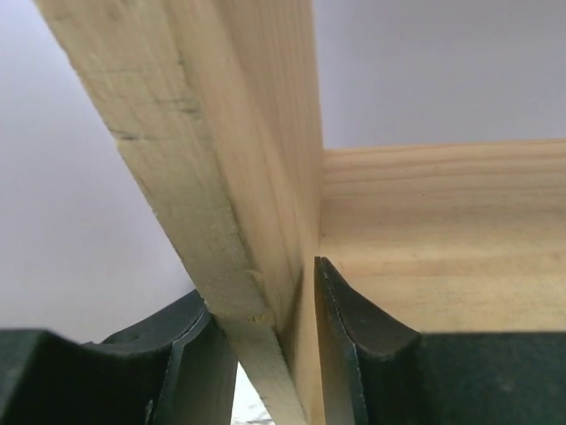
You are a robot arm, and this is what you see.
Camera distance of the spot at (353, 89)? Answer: 340 mm
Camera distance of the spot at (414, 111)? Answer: 354 mm
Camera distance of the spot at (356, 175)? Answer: 257 mm
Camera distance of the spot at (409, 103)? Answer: 348 mm
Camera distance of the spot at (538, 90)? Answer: 332 mm
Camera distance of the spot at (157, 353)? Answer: 61 mm
